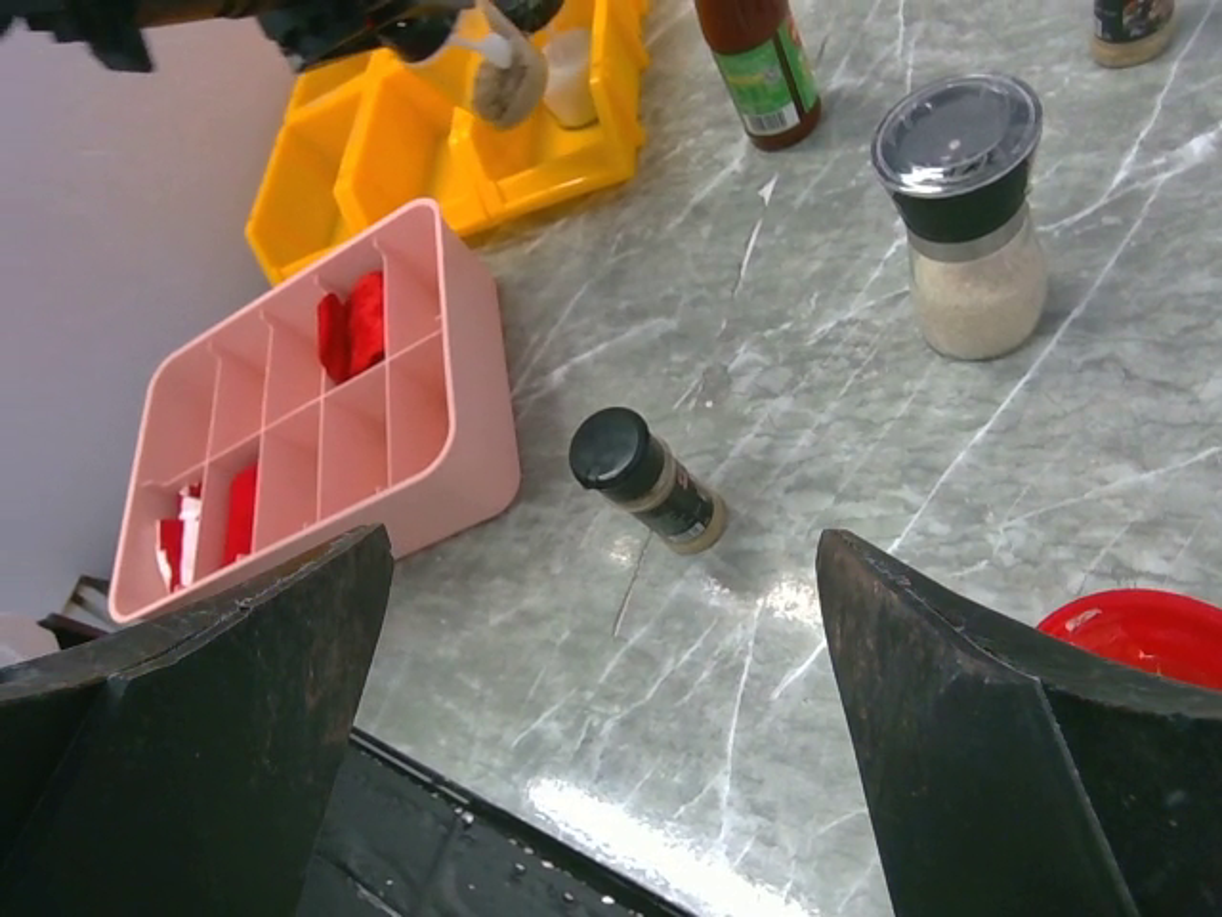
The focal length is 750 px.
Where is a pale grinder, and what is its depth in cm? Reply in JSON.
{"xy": [959, 218], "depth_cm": 29.8}
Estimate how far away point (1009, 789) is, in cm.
7.3
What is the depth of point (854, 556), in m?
0.126
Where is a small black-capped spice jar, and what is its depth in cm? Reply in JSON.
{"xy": [650, 484], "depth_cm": 34.7}
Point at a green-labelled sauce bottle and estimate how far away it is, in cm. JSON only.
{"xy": [764, 73], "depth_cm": 45.9}
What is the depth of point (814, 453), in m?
0.409
